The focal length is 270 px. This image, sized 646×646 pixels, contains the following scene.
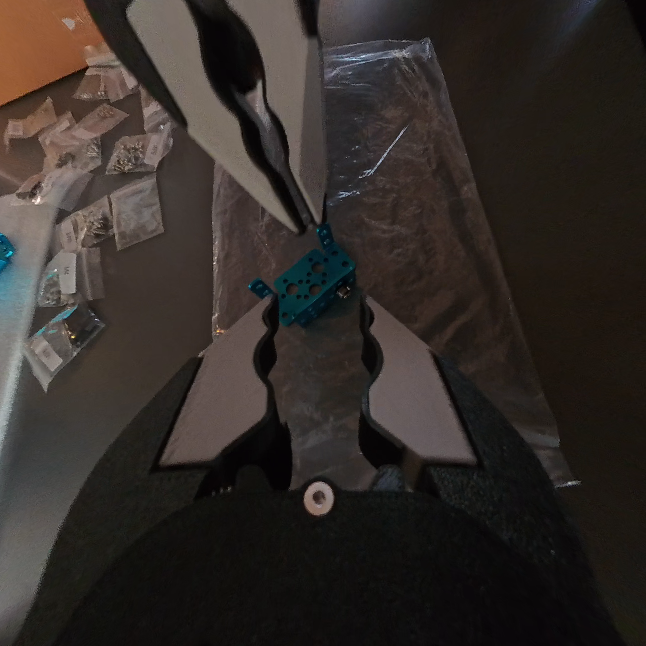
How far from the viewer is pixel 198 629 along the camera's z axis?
3.8cm

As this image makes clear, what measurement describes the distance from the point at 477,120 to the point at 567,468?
207 mm

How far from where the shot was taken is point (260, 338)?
100 mm

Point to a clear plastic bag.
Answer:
(419, 209)

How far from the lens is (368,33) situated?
0.700 ft

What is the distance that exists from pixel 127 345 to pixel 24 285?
111mm

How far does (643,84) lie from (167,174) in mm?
323

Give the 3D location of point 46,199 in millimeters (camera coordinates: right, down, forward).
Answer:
(-226, -101, 221)

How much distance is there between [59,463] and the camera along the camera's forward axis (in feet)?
0.570

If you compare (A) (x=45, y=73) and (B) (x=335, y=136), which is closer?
(B) (x=335, y=136)

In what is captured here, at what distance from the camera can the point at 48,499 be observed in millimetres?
169

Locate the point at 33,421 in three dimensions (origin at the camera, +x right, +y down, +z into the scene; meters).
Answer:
(-0.197, 0.067, 0.185)

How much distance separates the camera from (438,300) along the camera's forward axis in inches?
6.09

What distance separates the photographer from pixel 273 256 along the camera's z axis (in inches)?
7.15

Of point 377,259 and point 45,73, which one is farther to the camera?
point 45,73

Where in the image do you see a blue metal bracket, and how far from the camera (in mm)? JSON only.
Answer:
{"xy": [307, 285], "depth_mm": 158}

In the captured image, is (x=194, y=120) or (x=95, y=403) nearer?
(x=194, y=120)

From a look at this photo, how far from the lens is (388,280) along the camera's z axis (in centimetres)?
16.3

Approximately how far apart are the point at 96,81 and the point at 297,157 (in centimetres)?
29.8
